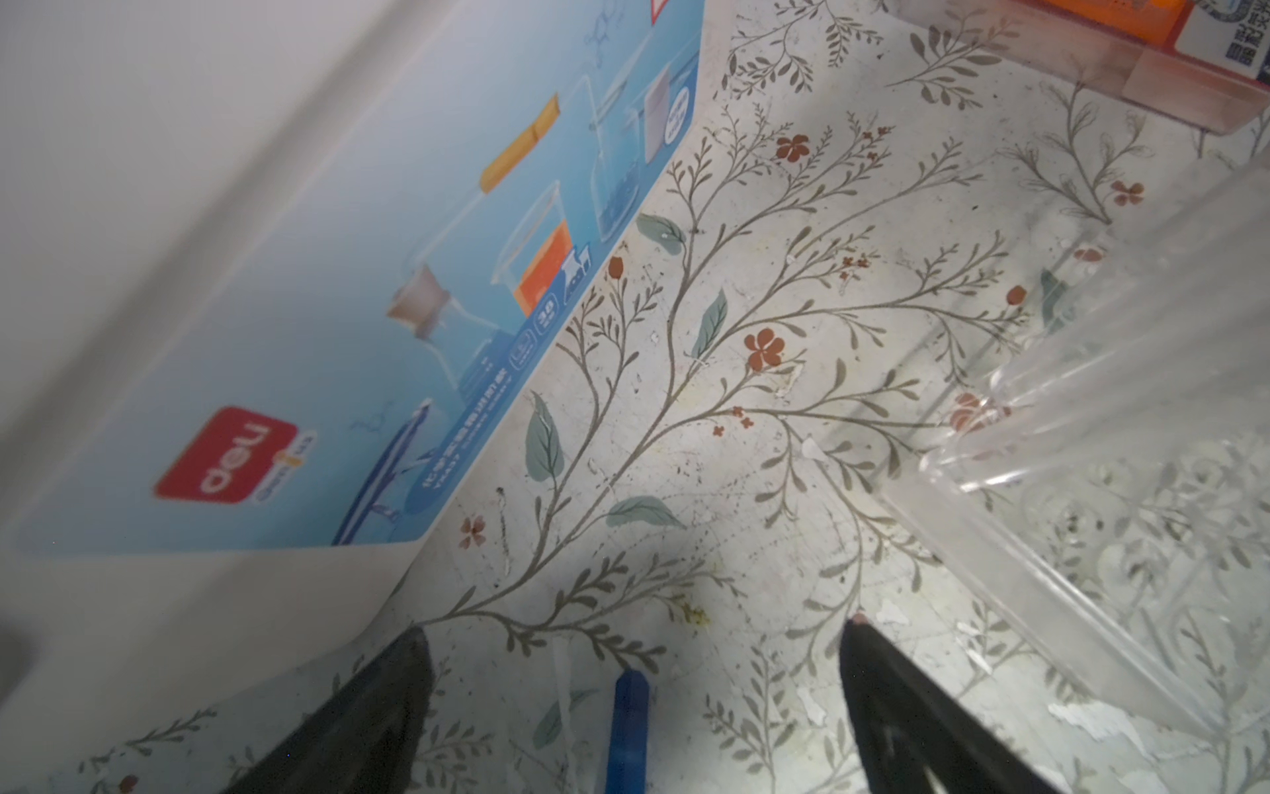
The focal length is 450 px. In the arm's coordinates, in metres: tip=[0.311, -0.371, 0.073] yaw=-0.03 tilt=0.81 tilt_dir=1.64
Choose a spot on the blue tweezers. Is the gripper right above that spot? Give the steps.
Blue tweezers: pixel (630, 729)
Spot straight below the gripper: (649, 624)
Gap right in the picture ~ -0.006 m
Gap up in the picture ~ -0.026 m
Picture right, in the arm's axes = (cos(yaw), sin(yaw)) = (cos(-0.03), sin(-0.03)) = (1.000, -0.030)
Picture up, in the arm's axes = (-sin(yaw), cos(yaw)) = (0.030, 1.000)
Move = gap right * picture right + gap up * picture up = -0.006 * (1.000, -0.030) + (-0.026) * (0.030, 1.000) = (-0.007, -0.026) m
Target = tip + move = (0.311, -0.371) + (-0.007, -0.026) = (0.304, -0.397) m
Length of the move = sqrt((-0.007)**2 + (-0.026)**2) = 0.027 m
Lined up (within 0.02 m)? 0.027 >= 0.02, so no
